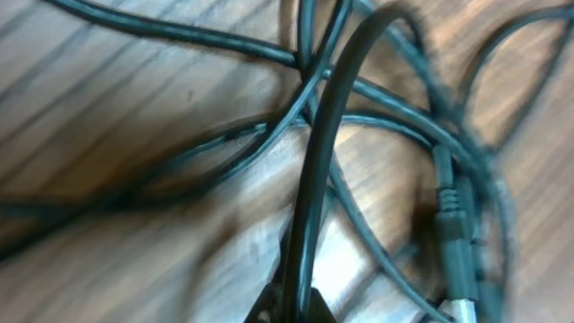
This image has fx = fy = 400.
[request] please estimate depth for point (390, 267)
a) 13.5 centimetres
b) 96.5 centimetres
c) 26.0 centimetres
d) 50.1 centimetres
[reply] a
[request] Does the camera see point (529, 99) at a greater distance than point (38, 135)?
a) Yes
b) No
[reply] a
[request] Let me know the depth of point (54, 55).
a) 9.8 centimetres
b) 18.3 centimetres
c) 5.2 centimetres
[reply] a
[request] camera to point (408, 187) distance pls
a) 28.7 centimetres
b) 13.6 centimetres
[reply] b
